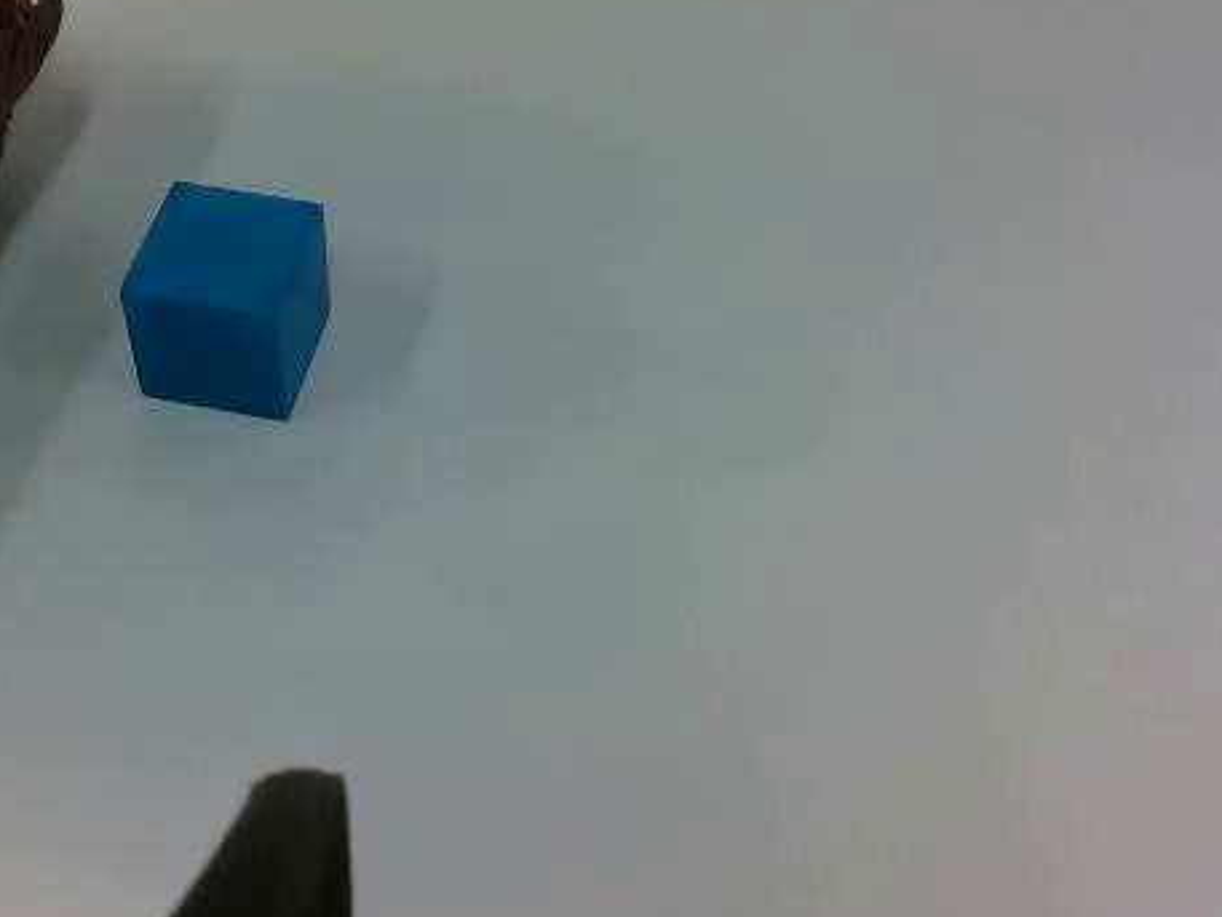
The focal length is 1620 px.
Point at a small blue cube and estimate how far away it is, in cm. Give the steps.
Position in the image: (223, 298)
Endpoints: (206, 404), (244, 193)
Span in the image = √((244 − 206)² + (404 − 193)²) = 214 px
Real span ≈ 6.6 cm
Depth = focal length × real span ÷ span in the image = 1620 × 6.6 ÷ 214 = 50.0 cm
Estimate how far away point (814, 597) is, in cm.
46.2
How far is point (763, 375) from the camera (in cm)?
51.9
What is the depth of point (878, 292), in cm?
54.3
